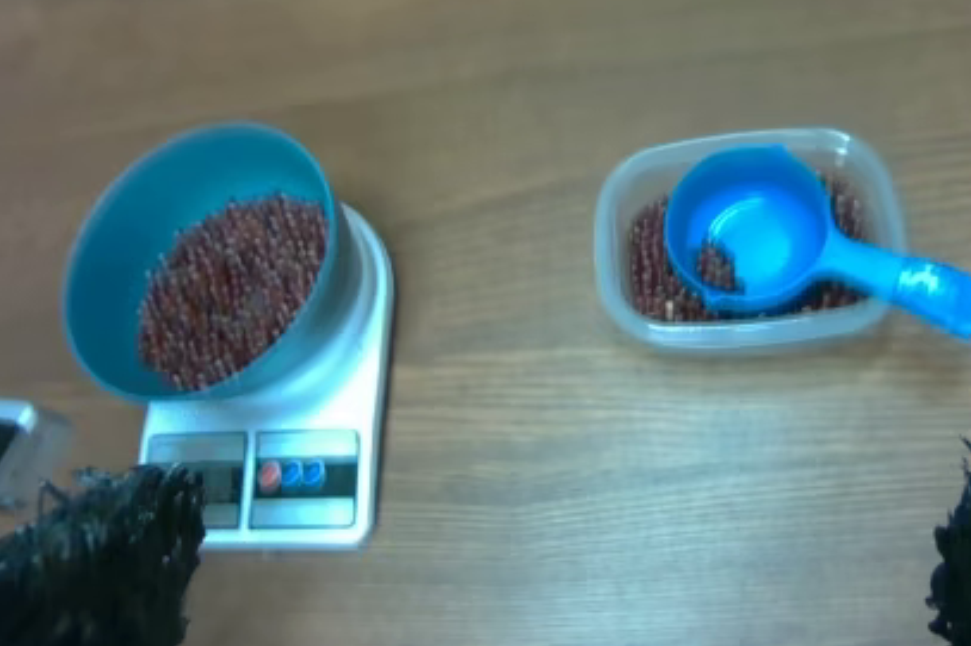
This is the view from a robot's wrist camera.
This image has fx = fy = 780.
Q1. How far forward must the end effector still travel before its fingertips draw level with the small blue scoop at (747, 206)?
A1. approximately 34.8 centimetres

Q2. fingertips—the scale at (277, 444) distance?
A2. approximately 42.1 centimetres

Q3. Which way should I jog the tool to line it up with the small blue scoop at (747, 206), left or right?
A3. right

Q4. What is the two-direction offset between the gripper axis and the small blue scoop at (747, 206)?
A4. 9.6 centimetres to the right, 10.8 centimetres down

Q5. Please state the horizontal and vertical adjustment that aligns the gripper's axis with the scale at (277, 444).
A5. 18.4 centimetres to the left, 24.1 centimetres down

